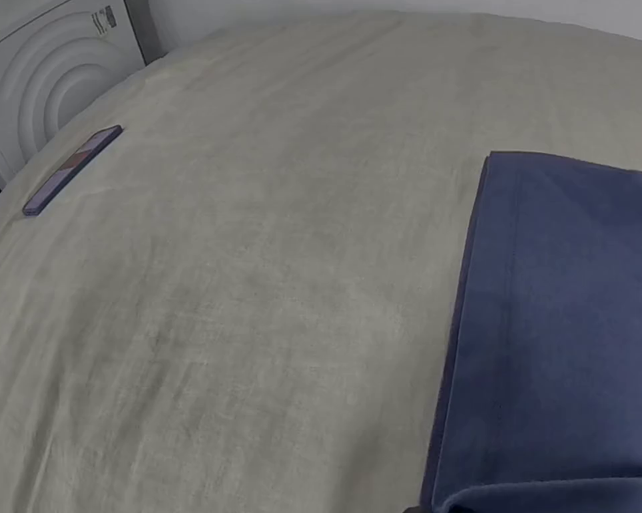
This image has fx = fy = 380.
Query: How far from the camera would you say point (599, 408) is? A rough figure will do. Tell me briefly.
Result: Around 0.10 m.
Query: How much distance lies between point (387, 83) and point (272, 488), point to point? A rough figure will do. Tell me briefly.
Result: 0.34 m
Query: Determine whether point (328, 120) is located at a distance greater than 0.7 m from the camera. Reply YES or NO.
Result: NO
Query: Point (599, 408) to point (398, 386), how far? A rough figure will do. Answer in a sentence.
Result: I get 0.08 m.
Query: Estimate depth: point (272, 488). A rough figure will do. Answer in a sentence.
Result: I'd estimate 0.12 m.
